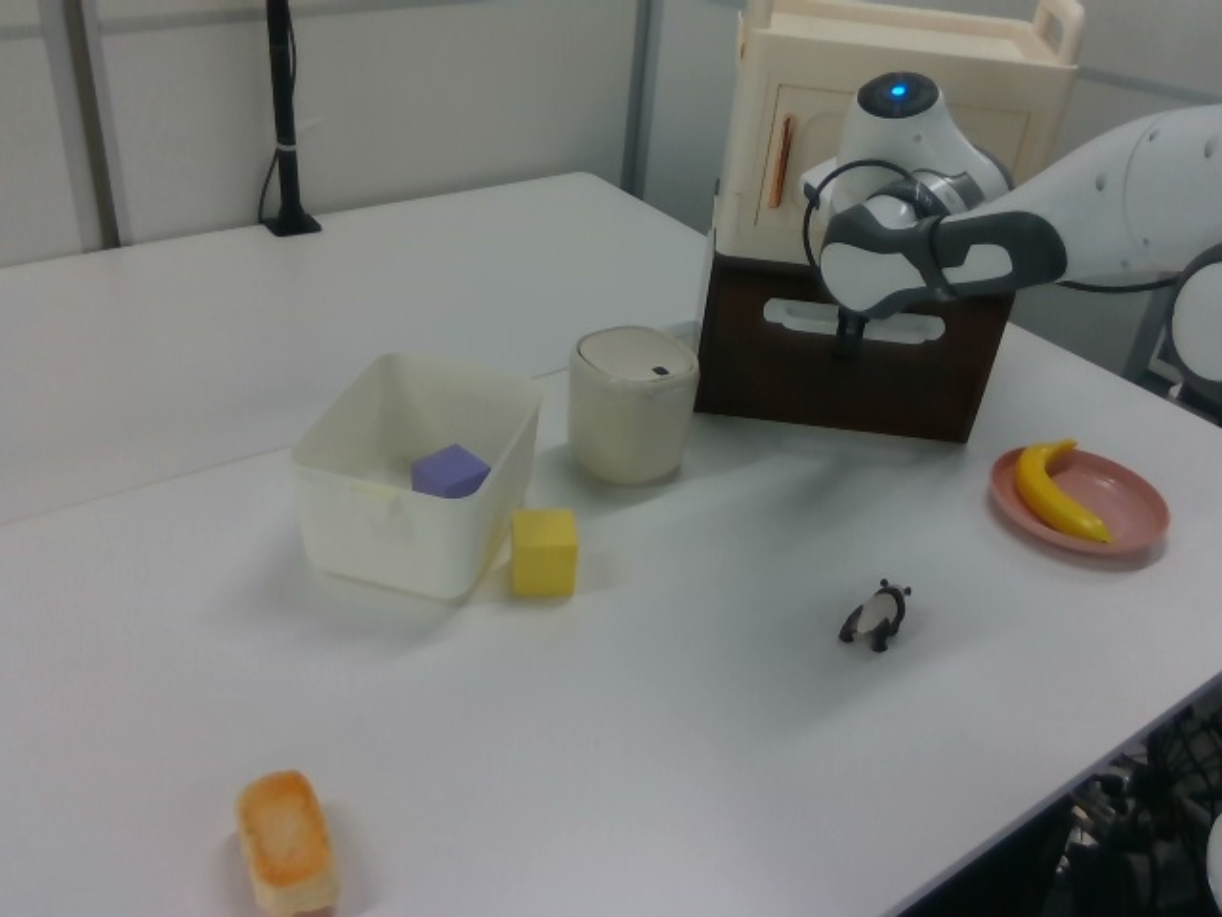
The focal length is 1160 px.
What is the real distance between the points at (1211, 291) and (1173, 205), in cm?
11.3
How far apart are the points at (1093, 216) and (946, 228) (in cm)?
11.8
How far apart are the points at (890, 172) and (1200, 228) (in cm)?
34.1
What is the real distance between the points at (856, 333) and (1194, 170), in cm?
49.2
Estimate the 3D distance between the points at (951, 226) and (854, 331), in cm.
31.9
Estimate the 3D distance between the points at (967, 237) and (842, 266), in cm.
13.7
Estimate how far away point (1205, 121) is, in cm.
73.9
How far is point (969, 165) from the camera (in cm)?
99.8
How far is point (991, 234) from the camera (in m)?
0.855
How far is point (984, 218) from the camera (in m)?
0.864
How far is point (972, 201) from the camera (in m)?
0.989
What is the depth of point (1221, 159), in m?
0.716
